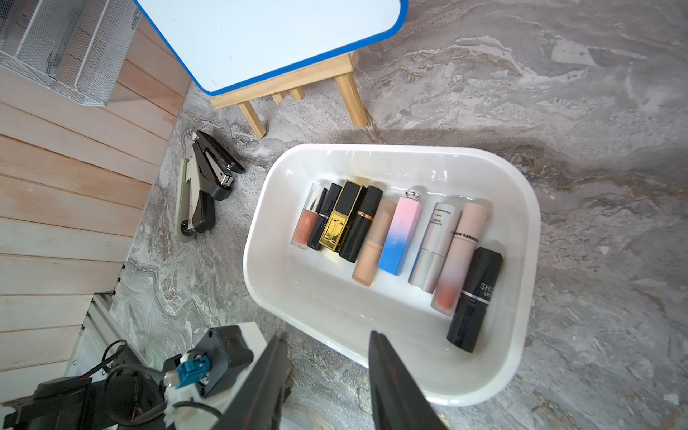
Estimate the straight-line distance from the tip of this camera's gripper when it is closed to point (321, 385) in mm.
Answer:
203

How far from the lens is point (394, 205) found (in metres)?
0.24

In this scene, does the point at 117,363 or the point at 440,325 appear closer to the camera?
the point at 440,325

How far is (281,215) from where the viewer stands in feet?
0.96

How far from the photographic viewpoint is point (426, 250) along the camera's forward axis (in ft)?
0.71

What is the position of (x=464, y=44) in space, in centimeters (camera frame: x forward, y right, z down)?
(26.3, 14.7, -17.2)

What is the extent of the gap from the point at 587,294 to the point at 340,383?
0.22 meters

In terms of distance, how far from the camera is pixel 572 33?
216 millimetres

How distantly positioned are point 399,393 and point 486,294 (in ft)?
0.54

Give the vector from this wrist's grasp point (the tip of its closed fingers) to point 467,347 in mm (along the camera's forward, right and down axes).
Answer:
(95, 108, 50)

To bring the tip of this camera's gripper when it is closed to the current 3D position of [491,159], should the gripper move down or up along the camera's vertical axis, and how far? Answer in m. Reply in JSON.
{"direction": "up", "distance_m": 0.084}

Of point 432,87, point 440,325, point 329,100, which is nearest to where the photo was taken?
point 440,325

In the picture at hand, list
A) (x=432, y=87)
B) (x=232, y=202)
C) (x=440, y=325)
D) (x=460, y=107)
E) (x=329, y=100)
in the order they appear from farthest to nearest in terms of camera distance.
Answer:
(x=232, y=202) → (x=329, y=100) → (x=432, y=87) → (x=460, y=107) → (x=440, y=325)

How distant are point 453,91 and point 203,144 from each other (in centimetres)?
41.0

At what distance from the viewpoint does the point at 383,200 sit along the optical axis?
25.1 cm

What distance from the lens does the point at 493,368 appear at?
0.15 metres

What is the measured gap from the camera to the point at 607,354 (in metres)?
0.16

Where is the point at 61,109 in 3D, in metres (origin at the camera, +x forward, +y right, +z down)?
(0.482, -0.542, -0.192)

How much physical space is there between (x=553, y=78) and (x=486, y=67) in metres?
0.06

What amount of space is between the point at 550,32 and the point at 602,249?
0.19 metres

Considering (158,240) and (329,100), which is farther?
(158,240)

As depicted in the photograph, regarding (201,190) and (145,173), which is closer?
(201,190)

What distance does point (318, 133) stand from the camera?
343mm

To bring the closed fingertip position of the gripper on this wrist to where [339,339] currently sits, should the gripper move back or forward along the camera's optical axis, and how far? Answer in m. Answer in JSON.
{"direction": "forward", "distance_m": 0.113}

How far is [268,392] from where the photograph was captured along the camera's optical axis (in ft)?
0.22

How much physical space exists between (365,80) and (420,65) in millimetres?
70

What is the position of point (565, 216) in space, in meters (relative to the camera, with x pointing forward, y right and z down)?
(0.190, 0.187, 0.003)
